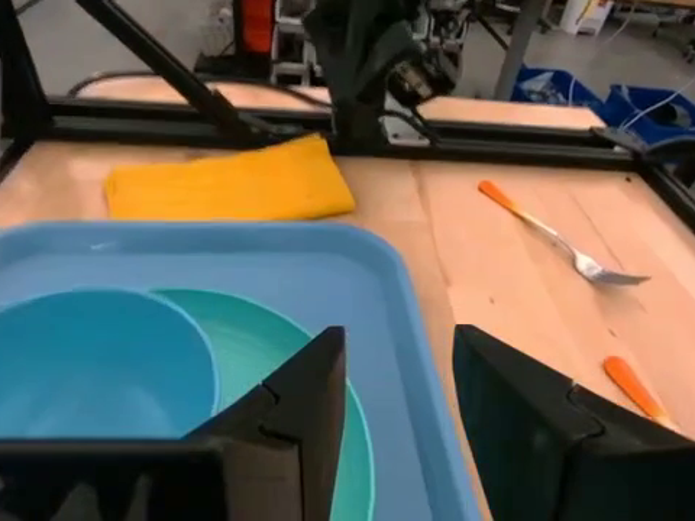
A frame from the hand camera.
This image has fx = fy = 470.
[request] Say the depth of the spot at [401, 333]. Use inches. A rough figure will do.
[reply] 14
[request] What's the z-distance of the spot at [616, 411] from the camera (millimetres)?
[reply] 64
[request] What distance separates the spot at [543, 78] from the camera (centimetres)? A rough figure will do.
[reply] 262
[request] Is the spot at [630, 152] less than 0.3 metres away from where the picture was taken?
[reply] No
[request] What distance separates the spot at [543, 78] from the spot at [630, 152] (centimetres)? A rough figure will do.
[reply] 235
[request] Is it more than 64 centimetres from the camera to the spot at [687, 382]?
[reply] No
